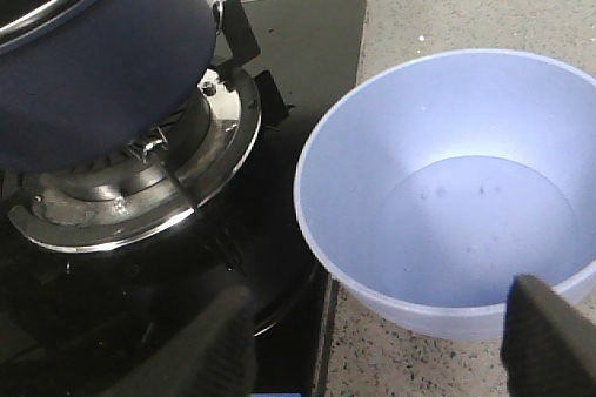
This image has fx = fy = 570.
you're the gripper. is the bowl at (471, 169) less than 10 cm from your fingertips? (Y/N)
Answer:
N
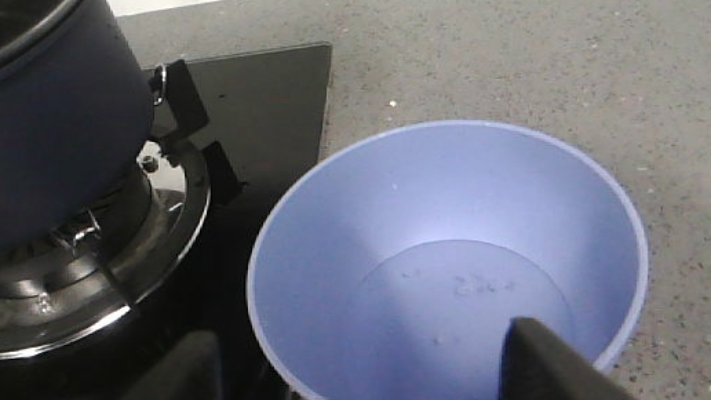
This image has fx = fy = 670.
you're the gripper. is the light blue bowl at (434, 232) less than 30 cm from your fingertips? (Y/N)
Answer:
Y
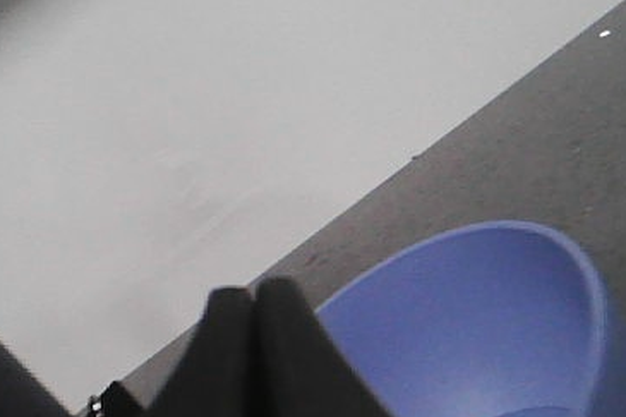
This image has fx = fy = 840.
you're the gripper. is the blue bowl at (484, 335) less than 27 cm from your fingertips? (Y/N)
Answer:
Y
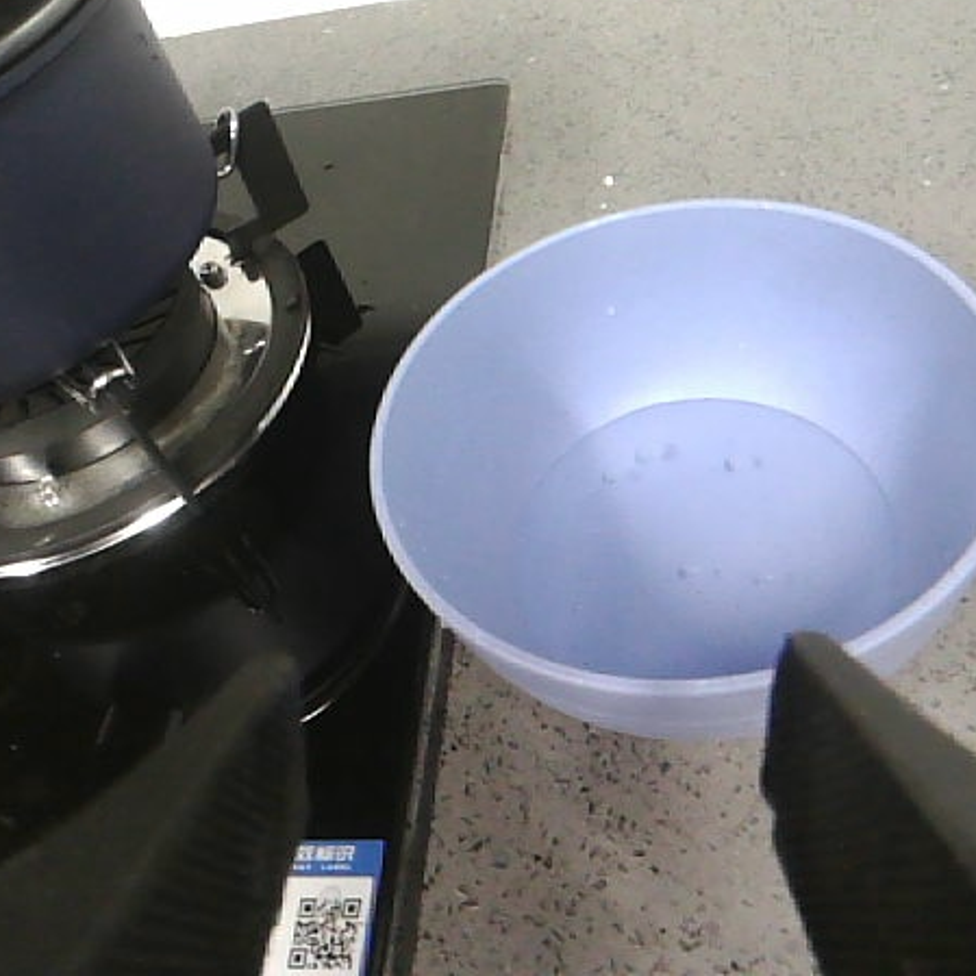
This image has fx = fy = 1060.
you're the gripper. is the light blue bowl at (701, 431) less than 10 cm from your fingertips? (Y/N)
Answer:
N
